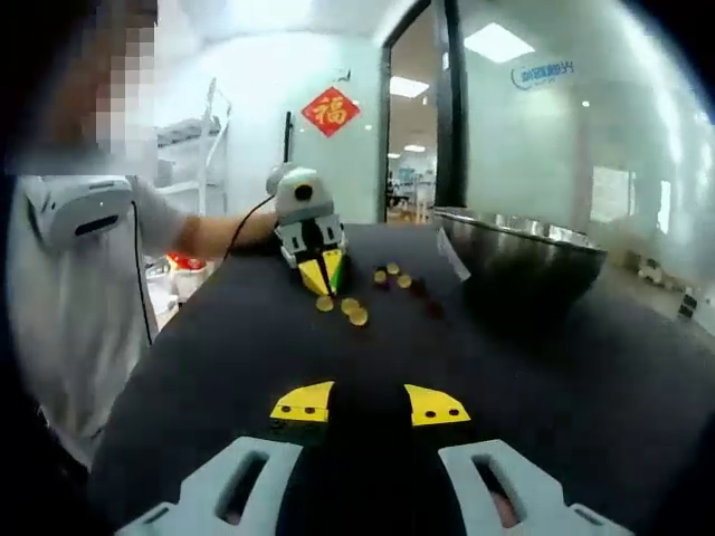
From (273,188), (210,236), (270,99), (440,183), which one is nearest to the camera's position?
(273,188)

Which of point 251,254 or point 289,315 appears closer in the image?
point 289,315

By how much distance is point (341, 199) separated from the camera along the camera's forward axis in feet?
5.64

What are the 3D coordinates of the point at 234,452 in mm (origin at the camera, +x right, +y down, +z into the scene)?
(-41, 55, 48)

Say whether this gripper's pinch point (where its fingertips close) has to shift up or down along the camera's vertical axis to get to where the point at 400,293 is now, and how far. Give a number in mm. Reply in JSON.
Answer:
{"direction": "up", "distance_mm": 35}

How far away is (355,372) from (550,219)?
643mm

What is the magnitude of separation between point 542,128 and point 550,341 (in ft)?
2.03

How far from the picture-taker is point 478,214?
284 mm

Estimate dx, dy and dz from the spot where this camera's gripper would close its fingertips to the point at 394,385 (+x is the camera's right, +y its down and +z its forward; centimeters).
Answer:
(0.4, 1.0, -0.1)

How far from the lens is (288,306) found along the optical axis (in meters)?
0.21

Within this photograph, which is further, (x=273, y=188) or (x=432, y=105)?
(x=432, y=105)

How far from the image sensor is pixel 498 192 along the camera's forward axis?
667 mm

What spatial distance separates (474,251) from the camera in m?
0.18

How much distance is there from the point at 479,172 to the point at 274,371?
34.75 inches

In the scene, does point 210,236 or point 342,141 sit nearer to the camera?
point 210,236

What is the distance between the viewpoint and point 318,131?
1.53 m

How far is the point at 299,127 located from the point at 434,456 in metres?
1.96

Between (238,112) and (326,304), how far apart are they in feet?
6.96

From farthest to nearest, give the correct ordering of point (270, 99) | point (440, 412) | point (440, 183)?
point (270, 99), point (440, 183), point (440, 412)

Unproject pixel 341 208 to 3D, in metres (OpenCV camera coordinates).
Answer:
(-0.203, -0.501, 1.740)

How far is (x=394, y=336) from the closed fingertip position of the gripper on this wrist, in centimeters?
5.0

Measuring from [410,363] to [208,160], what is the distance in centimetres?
203.6

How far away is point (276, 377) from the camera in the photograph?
0.13 m

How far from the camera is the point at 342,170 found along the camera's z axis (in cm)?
164.8

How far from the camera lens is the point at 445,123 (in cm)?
77.9

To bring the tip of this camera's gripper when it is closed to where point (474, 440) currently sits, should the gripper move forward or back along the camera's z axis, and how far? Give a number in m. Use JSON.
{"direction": "back", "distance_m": 0.071}

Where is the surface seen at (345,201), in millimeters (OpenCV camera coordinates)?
(-169, -551, 1728)
